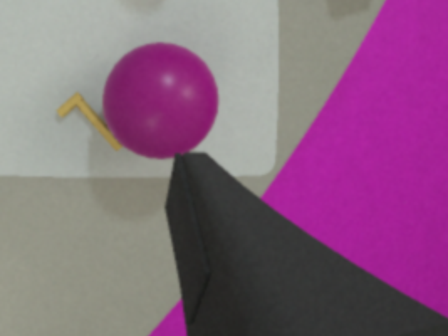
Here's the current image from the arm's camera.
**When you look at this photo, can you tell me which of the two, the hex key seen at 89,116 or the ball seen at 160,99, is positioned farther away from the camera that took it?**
the hex key

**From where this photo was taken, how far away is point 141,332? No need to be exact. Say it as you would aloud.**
three hundred fifty-eight millimetres

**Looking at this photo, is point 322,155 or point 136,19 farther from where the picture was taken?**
point 322,155

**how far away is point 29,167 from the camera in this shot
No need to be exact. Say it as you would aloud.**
three hundred twelve millimetres

